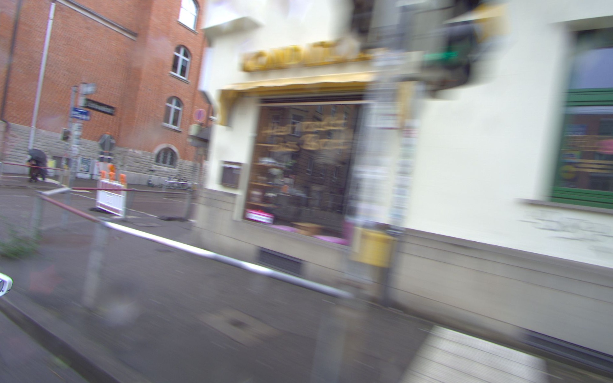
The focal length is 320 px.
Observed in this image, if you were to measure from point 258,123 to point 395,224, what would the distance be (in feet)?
10.4

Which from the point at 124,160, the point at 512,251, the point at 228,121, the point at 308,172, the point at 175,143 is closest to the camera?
the point at 512,251

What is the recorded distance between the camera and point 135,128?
2429 cm

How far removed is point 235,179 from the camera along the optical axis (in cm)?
597

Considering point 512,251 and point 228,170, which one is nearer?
point 512,251

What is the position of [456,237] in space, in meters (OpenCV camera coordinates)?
(1.82, 0.45, 3.86)

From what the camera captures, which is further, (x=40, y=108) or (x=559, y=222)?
(x=40, y=108)

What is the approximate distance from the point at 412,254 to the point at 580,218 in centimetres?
172

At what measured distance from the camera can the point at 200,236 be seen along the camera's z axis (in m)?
6.29

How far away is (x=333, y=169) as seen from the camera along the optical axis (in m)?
5.22

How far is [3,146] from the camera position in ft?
64.1

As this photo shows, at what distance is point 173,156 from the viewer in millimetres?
27707

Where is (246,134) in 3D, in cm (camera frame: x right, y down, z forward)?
(-114, -117, 590)

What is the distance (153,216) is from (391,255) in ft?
32.2

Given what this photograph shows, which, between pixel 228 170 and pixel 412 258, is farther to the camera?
pixel 228 170

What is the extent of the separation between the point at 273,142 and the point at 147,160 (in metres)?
23.1

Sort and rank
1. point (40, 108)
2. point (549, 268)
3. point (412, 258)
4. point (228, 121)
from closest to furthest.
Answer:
point (549, 268), point (412, 258), point (228, 121), point (40, 108)

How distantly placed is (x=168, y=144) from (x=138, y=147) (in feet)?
8.34

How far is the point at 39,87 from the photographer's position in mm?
20588

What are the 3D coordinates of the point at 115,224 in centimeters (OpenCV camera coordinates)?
(-492, 59, 806)

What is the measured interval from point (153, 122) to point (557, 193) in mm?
27223

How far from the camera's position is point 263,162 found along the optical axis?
19.0 feet

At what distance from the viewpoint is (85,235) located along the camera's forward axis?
20.9ft
